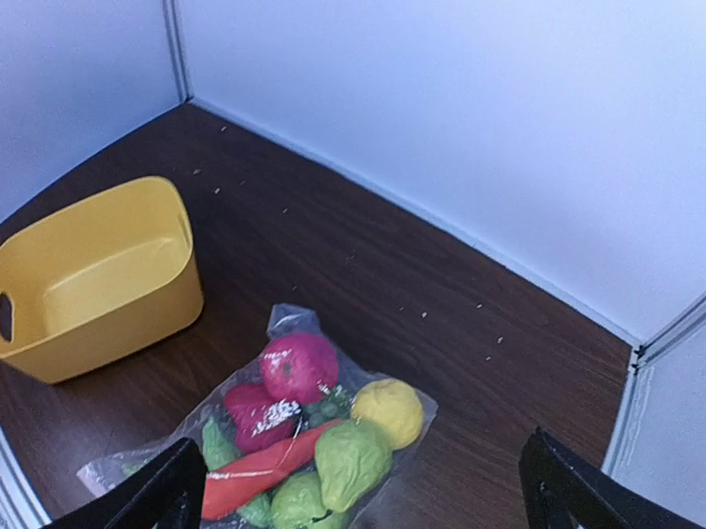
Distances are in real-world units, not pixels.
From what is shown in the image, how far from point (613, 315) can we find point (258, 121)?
2.590 feet

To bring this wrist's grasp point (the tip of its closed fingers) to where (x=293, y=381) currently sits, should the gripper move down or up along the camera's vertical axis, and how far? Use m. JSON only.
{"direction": "down", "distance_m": 0.054}

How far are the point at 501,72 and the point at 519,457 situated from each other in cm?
48.4

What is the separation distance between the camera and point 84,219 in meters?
0.442

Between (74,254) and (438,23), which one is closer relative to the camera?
(438,23)

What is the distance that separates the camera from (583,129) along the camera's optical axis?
0.394 meters

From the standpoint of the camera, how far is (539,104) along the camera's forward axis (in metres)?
0.412

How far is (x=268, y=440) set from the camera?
321mm

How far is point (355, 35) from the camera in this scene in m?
0.504

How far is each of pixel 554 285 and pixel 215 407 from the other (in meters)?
0.527

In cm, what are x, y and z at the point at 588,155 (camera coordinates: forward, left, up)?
(40.9, -29.9, 13.8)

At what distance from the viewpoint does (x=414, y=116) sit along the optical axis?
53.9cm

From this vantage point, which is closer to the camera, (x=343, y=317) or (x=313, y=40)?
(x=343, y=317)

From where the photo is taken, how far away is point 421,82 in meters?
0.496

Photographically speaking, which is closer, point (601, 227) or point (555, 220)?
point (601, 227)

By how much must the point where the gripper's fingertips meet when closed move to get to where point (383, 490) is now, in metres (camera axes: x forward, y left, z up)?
(0.263, -0.025, -0.195)

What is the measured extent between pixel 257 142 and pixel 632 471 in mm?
864

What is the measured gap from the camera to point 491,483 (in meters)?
0.363

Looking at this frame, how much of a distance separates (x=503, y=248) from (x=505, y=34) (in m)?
0.336

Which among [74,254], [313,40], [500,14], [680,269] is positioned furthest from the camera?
[313,40]

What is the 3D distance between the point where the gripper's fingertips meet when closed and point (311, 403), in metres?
0.257

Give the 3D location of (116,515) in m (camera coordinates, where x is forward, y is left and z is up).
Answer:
(0.053, 0.050, -0.052)

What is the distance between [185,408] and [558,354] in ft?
1.652

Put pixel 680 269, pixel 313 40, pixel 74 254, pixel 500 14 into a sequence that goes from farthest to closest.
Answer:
pixel 313 40 → pixel 74 254 → pixel 680 269 → pixel 500 14

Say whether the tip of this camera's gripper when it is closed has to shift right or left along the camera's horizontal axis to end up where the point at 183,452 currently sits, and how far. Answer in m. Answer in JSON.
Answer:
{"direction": "left", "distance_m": 0.048}

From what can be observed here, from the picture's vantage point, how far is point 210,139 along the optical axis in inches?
28.51

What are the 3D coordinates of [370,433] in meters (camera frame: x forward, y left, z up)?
(0.312, -0.010, -0.154)
